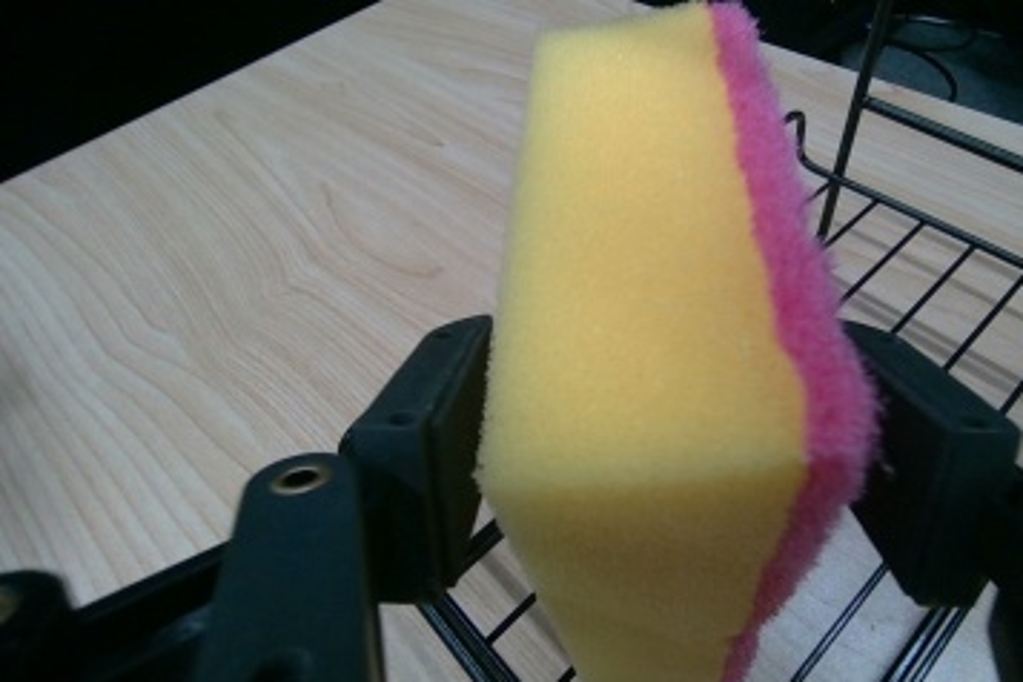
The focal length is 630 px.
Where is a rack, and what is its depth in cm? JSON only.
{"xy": [1018, 316], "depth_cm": 22.4}
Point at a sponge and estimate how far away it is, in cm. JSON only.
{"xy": [677, 436], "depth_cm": 4.3}
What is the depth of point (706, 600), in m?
0.06
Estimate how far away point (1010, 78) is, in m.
1.44
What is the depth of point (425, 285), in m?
0.26
